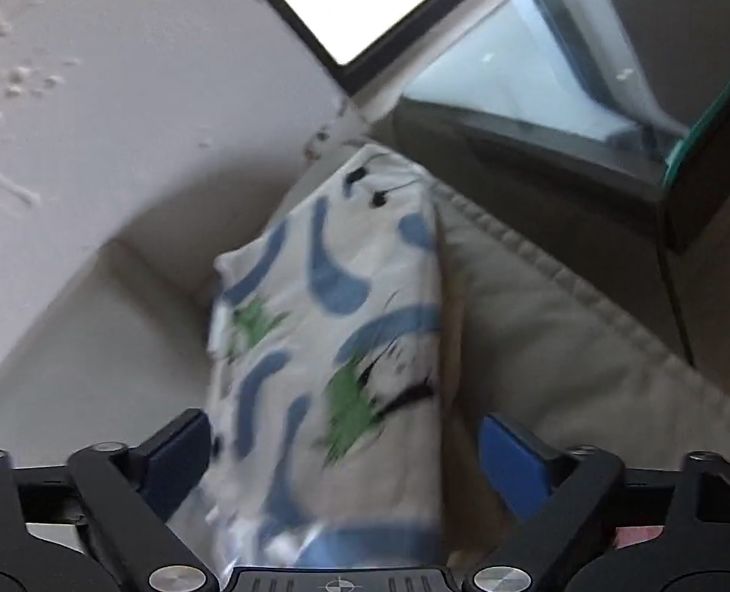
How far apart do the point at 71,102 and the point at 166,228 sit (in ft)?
0.647

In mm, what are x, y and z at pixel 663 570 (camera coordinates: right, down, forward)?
(38, 34, 56)

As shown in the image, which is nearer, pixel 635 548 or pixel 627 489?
pixel 635 548

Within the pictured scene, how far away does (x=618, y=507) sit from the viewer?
83 millimetres

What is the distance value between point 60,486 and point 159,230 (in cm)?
60.6

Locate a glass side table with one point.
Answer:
[667, 75]

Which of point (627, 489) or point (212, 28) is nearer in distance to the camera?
point (627, 489)

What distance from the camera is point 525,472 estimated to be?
0.328 feet

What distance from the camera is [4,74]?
47.5cm

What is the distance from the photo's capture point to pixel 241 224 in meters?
0.679

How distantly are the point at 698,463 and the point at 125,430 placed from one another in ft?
1.907

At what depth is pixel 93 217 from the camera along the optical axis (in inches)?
23.41

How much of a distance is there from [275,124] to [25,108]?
302mm

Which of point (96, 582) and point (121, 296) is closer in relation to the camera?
point (96, 582)

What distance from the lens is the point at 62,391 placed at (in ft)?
1.745

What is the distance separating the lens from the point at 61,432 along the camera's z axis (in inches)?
21.11

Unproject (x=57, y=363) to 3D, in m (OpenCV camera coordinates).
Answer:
(-0.334, 0.072, 0.529)

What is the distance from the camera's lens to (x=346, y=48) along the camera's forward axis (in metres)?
0.717
